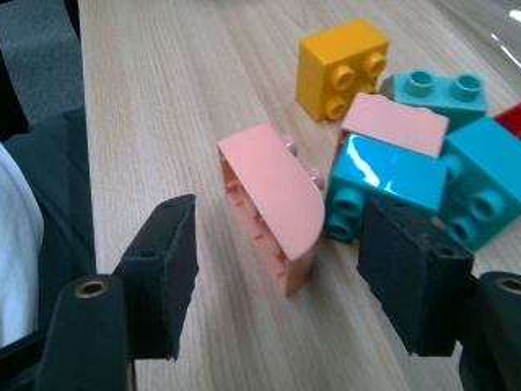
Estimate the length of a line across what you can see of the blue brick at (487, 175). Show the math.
Physical span ~ 3.1 cm
Opposite edges: (455, 130), (517, 217)
Apparent span = sqrt((517 - 455)**2 + (217 - 130)**2) = 107 px
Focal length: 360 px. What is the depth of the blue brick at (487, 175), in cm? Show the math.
Distance from the camera = focal length * physical span / apparent span = 360 * 3.1 / 107 = 10.4 cm
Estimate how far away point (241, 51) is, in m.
0.192
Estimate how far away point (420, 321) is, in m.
0.070
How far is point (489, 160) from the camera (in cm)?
10.7
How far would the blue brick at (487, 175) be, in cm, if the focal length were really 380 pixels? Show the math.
Distance from the camera = focal length * physical span / apparent span = 380 * 3.1 / 107 = 11.0 cm
